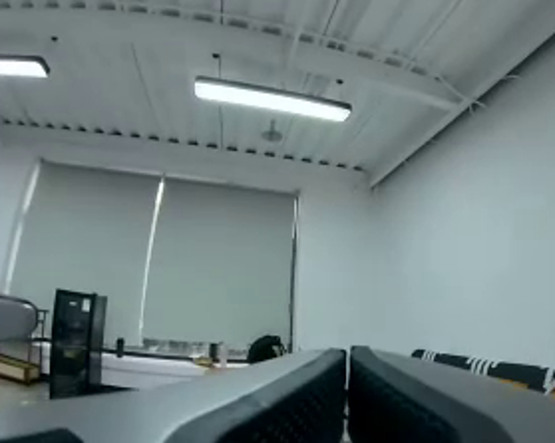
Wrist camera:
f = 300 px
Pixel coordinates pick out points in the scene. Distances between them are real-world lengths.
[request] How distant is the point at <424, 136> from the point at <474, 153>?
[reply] 603 millimetres.
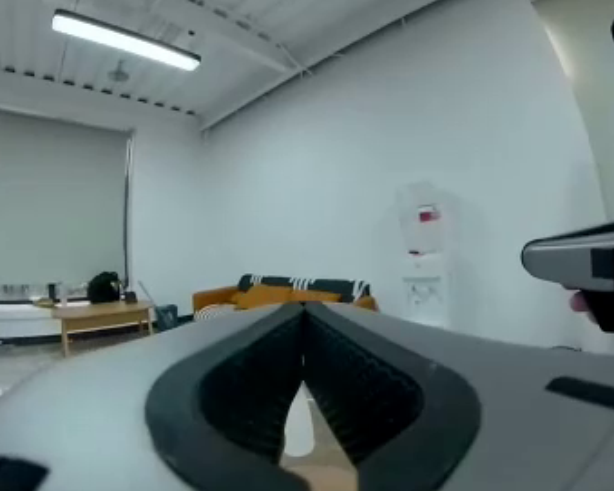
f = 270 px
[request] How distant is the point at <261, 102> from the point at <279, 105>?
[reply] 329 millimetres.
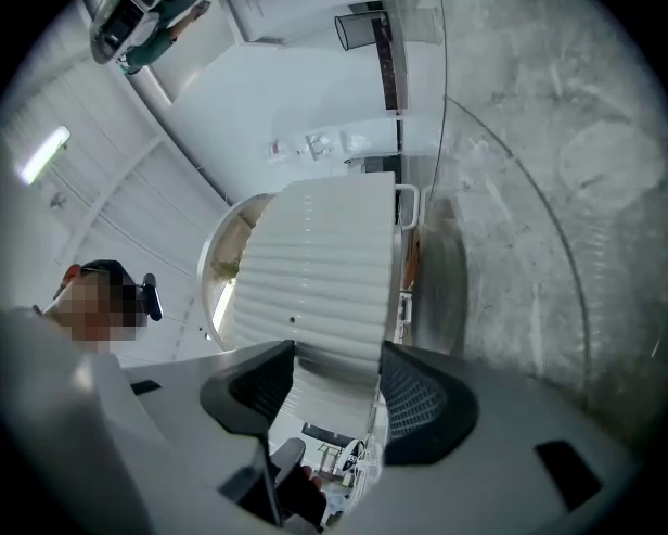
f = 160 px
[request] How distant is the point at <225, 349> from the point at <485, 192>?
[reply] 555 millimetres.
